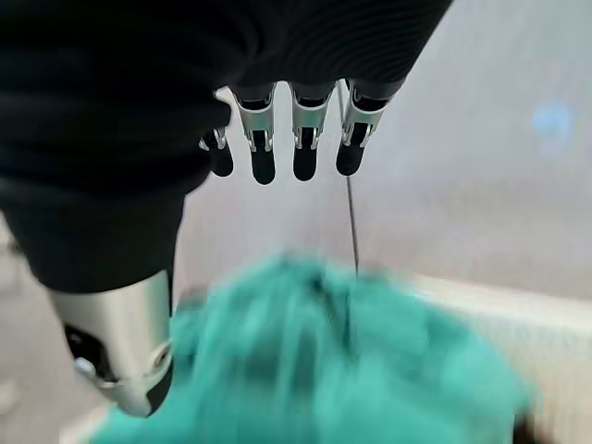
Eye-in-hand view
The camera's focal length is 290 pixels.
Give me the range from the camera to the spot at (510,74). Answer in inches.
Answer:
18 inches
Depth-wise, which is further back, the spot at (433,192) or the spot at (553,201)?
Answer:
The spot at (433,192)
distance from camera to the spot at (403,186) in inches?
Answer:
23 inches
